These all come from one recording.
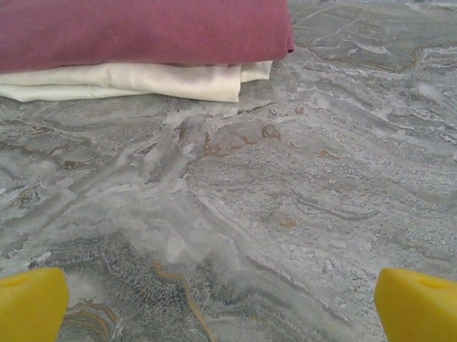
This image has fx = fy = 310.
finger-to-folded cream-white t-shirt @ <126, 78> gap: 195 millimeters
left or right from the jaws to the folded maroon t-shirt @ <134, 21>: Left
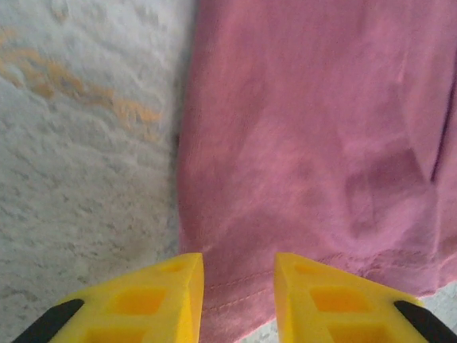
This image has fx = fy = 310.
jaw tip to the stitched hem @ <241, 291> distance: 33 millimeters
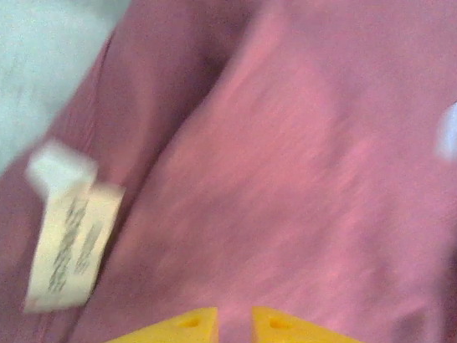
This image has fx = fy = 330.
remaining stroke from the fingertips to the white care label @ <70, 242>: 8 millimeters
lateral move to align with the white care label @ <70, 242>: Left 46 millimeters
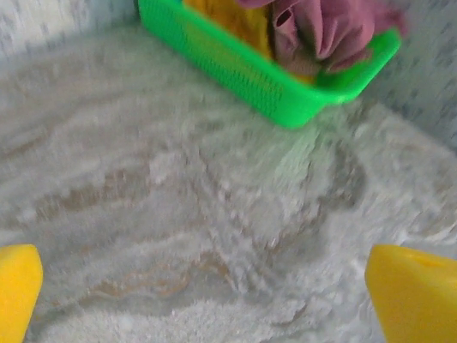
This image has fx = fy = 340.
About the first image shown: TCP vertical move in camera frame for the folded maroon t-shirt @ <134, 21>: Up
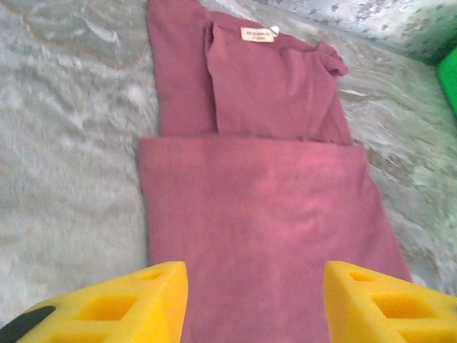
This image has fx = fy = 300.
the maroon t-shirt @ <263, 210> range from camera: 283 millimeters
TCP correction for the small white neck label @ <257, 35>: Right 3 millimeters and up 55 millimeters
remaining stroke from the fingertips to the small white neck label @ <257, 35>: 337 millimeters
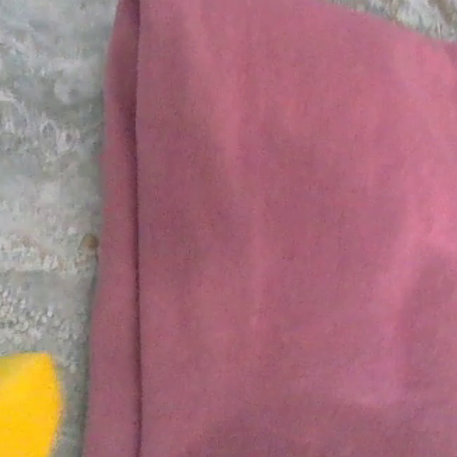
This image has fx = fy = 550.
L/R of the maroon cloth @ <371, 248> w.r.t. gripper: Right
